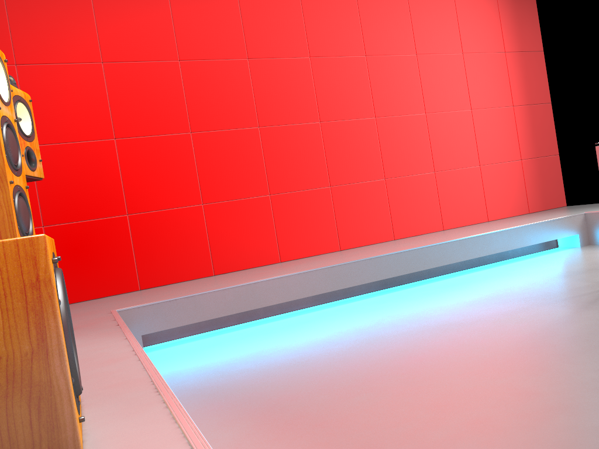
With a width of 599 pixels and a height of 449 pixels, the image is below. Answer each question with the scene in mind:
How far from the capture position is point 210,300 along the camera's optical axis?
2.76m

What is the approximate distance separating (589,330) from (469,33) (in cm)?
347

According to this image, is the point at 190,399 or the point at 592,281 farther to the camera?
the point at 592,281

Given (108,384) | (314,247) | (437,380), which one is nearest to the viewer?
(108,384)

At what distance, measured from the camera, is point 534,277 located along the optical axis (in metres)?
3.00

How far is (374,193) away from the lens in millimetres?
4134

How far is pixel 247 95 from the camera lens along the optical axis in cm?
374

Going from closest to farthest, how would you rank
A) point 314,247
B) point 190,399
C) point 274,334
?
point 190,399 → point 274,334 → point 314,247

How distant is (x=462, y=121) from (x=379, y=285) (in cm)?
192

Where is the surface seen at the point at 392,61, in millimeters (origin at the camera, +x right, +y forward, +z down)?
(766, 4259, -1342)

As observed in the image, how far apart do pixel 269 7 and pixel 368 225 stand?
5.92ft

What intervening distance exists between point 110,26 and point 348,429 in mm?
3059

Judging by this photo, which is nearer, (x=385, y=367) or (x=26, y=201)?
(x=26, y=201)

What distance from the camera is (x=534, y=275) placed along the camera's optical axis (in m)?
3.07

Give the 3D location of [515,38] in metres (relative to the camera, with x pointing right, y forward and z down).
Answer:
(2.01, 4.82, -1.73)

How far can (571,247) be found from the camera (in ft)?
13.0

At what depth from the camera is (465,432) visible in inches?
48.7

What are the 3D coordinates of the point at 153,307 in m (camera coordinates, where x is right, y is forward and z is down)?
(-0.74, 2.65, 0.43)

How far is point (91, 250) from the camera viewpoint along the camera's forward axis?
3283 millimetres

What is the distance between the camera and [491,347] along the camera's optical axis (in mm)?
1851

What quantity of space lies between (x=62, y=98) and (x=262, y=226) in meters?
1.54

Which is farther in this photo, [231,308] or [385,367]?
[231,308]

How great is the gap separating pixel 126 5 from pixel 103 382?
2.93 metres
